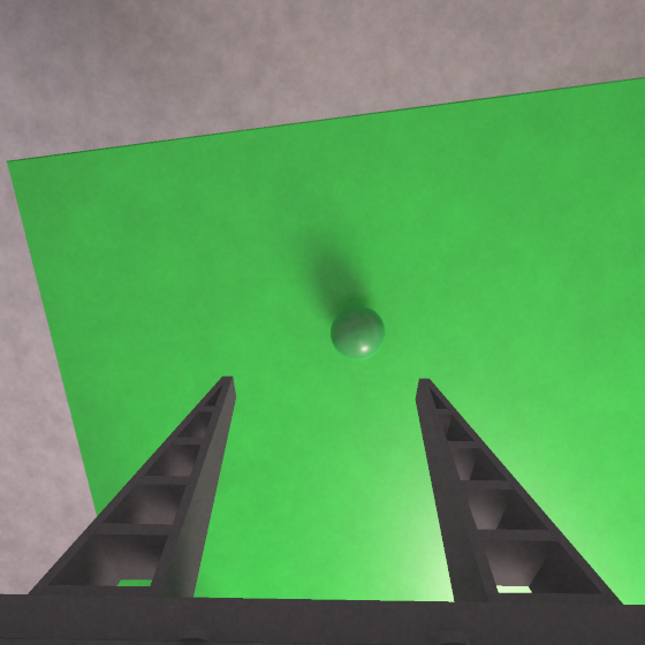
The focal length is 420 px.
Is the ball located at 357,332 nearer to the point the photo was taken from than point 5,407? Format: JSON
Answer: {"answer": true}
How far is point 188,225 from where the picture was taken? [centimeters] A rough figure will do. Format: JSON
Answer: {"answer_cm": 44}
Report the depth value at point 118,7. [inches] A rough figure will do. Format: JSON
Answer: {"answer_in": 40}
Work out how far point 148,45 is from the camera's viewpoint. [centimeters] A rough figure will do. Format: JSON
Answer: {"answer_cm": 102}
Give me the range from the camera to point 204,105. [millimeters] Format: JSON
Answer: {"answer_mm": 1047}
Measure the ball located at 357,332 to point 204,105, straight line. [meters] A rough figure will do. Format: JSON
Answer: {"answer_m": 0.91}
